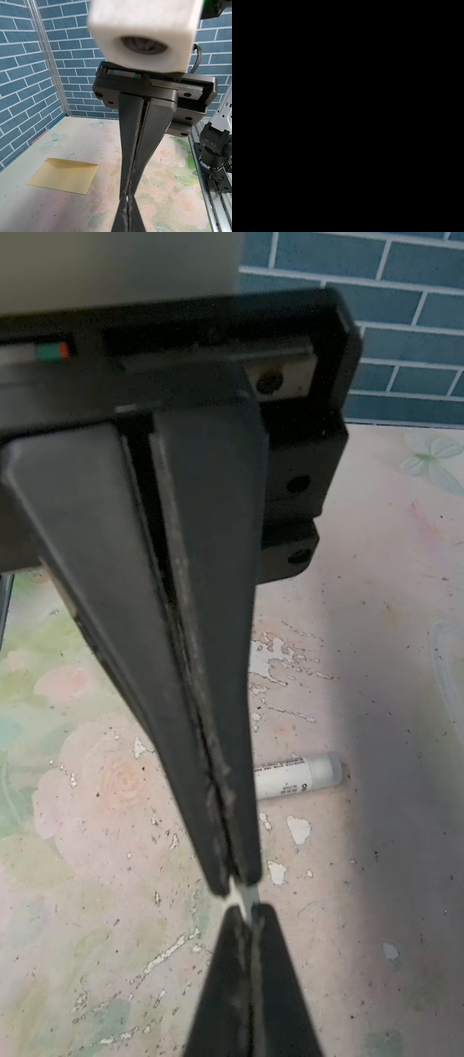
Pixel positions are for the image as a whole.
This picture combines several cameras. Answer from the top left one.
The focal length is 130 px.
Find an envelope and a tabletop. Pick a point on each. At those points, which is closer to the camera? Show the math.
Envelope: pixel (64, 178), depth ≈ 45.6 cm
Tabletop: pixel (6, 205), depth ≈ 39.3 cm
Compare the depths: 39.3 < 45.6
Closer to the camera: tabletop
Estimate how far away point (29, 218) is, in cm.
35.8
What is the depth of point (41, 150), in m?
0.578
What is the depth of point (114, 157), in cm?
52.1
